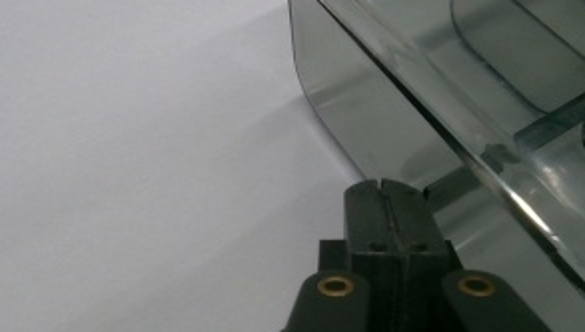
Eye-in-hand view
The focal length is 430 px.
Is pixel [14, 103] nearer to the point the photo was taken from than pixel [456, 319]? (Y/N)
N

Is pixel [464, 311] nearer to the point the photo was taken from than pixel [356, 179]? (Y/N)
Y

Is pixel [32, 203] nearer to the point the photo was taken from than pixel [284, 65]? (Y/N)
Y

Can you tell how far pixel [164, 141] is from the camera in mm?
137 mm

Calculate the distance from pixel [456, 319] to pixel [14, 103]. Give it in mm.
147 mm

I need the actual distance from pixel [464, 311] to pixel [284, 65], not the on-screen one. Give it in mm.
110 mm

